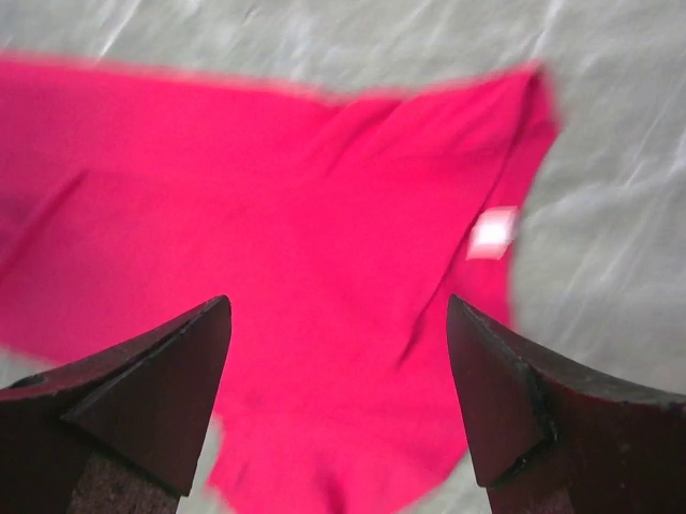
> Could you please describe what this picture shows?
A bright pinkish-red piece of fabric lies crumpled on a grey, wrinkled surface, with two dark gripper fingers reaching in from the bottom corners.
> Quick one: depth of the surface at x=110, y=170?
41.1 centimetres
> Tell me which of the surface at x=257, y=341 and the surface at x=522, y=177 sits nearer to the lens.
the surface at x=522, y=177
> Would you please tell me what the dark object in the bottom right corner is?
It appears to be one of the gripper's fingers.
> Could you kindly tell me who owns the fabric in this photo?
I'm sorry, but I can't tell who owns it from the photo.
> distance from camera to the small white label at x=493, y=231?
32.3 centimetres
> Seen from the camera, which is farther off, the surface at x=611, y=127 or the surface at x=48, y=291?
the surface at x=48, y=291
